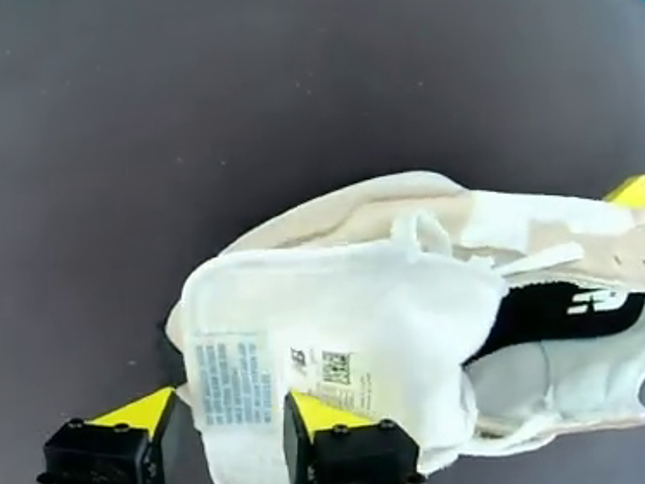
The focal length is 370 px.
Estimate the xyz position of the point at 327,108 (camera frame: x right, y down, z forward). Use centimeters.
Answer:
(0.5, -6.5, 17.2)

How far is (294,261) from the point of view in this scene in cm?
11.3

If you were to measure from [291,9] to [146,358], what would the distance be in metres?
0.20

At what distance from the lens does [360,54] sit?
17.3cm

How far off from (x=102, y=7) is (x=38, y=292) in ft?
0.56

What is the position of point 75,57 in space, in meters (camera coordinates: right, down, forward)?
(-0.128, -0.105, 0.148)

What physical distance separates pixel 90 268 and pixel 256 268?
0.352 feet

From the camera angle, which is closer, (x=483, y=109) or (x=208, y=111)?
(x=208, y=111)

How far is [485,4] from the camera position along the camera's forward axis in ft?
0.60

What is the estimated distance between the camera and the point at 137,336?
0.17m

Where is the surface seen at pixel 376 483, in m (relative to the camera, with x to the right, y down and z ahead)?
(0.015, 0.053, 0.069)

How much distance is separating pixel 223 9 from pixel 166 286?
0.15 metres

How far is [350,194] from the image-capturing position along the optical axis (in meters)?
0.16

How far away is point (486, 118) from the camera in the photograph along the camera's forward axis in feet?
0.61

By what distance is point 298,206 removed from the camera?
0.17 metres

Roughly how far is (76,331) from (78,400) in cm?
4.5

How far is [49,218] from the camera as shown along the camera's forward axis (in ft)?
0.50

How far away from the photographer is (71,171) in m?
0.15

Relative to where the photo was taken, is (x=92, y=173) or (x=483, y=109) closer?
(x=92, y=173)

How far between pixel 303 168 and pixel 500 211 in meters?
0.10
